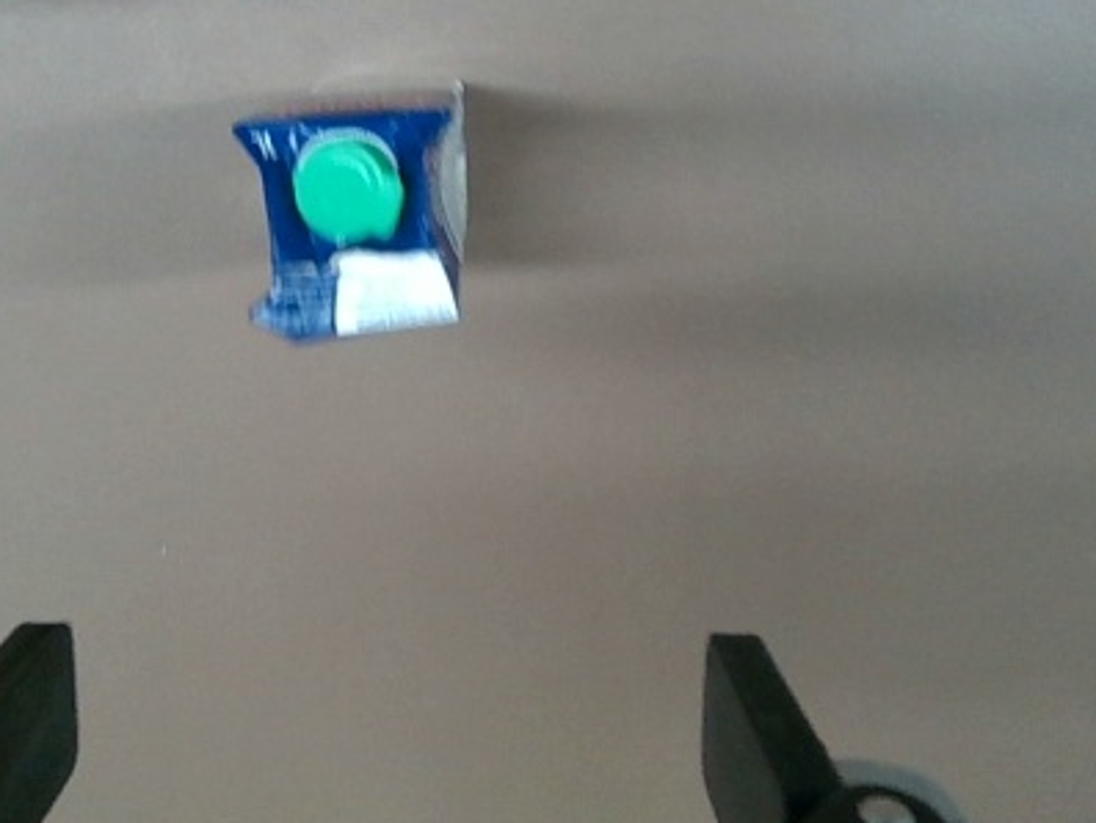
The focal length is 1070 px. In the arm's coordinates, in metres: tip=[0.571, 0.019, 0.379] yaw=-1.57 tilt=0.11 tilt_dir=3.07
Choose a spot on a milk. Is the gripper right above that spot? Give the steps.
Milk: at (357, 214)
Spot straight below the gripper: (443, 262)
Offset right in the image ≈ -0.021 m
Offset up in the image ≈ 0.051 m
Image right, in the arm's axes = (cos(yaw), sin(yaw)) = (cos(-1.57), sin(-1.57)) = (0.001, -1.000)
Image up, in the arm's axes = (-sin(yaw), cos(yaw)) = (1.000, 0.001)
Move = offset right × image right + offset up × image up = -0.021 × (0.001, -1.000) + 0.051 × (1.000, 0.001) = (0.051, 0.021) m
Target = tip + move = (0.571, 0.019) + (0.051, 0.021) = (0.622, 0.040) m
Distance to move = √(0.051² + 0.021²) = 0.055 m
Lined up (within 0.02 m)? 0.055 ≥ 0.02, so no
